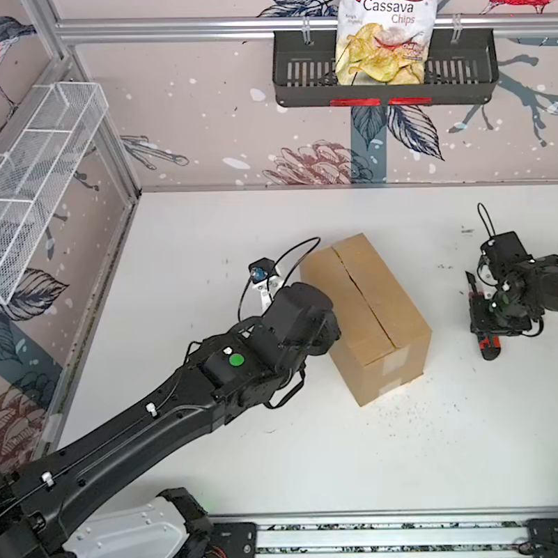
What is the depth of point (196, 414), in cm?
49.2
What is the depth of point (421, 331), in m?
0.812
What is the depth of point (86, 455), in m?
0.438
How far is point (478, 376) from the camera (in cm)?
92.8
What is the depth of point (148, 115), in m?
1.126
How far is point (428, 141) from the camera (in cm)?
119.7
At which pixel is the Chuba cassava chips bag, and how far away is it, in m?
(373, 51), 0.890 m
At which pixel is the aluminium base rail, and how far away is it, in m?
(398, 551), 0.756 m
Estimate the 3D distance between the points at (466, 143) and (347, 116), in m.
0.297
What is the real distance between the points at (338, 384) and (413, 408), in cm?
13.8
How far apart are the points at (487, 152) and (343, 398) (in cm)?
67.4
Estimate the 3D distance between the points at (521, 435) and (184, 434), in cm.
59.9
